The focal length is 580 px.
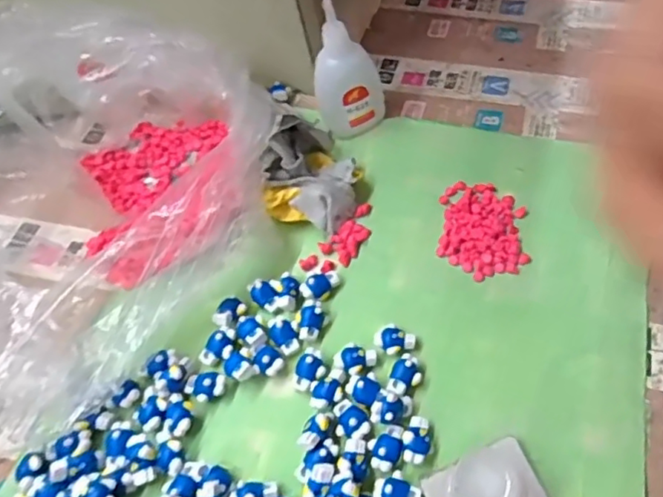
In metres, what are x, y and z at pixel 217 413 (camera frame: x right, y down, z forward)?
(-0.054, 0.084, 0.323)

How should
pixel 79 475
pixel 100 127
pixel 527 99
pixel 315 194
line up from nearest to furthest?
pixel 79 475, pixel 315 194, pixel 527 99, pixel 100 127

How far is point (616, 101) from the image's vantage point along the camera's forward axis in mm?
107

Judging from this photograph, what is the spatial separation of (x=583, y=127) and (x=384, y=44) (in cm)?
17.3

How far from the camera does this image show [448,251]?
339mm

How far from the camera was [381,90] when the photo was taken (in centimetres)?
41.4

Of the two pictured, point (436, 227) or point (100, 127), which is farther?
point (100, 127)

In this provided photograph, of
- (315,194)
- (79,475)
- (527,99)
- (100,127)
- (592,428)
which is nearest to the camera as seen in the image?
(592,428)

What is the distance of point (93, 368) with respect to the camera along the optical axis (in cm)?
31.9

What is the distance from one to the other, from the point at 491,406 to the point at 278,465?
10.8cm

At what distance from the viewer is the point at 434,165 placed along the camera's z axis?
37.5 cm

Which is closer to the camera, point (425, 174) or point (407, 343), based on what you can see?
point (407, 343)

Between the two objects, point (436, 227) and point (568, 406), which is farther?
point (436, 227)

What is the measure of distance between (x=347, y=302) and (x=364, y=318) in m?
0.015

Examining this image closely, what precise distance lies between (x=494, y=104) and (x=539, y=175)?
7.0 centimetres

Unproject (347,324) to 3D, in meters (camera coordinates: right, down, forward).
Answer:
(0.012, 0.041, 0.331)

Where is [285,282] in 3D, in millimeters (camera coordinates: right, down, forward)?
(-22, 18, 341)

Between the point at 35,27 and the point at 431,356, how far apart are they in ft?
1.058

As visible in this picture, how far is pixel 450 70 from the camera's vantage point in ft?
1.386

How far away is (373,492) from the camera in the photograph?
0.280 m

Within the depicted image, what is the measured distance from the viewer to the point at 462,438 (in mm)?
286

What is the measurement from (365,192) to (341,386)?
0.424ft

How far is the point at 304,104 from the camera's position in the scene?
43.2cm
